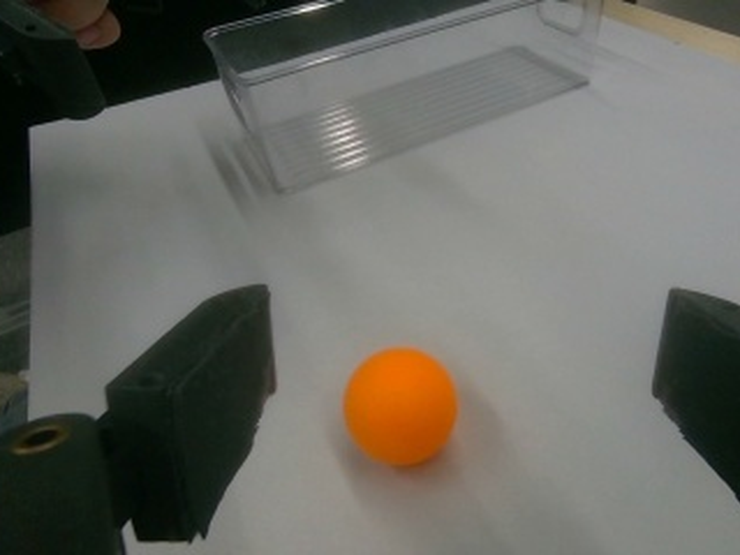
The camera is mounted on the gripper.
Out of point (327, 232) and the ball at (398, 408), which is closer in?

The ball at (398, 408).

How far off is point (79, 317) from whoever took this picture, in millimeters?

267 millimeters.

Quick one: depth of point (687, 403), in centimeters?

8.1 centimeters.

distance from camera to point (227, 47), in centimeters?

33.9 centimeters.

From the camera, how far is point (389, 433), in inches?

6.3 inches.

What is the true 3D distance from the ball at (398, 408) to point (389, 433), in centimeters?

0.9 centimeters.

